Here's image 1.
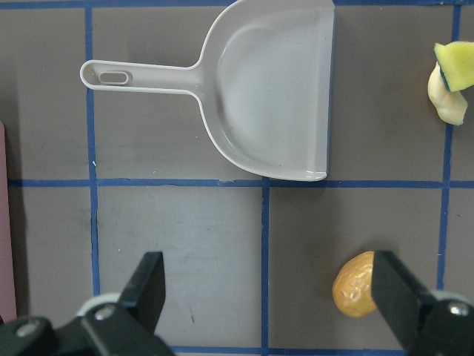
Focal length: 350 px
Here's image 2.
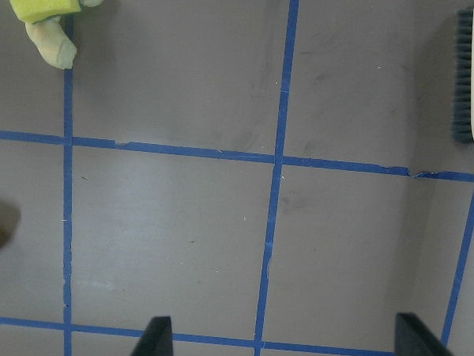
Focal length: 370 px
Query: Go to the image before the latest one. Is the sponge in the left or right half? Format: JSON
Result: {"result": "right"}
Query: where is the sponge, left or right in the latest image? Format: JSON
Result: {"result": "left"}
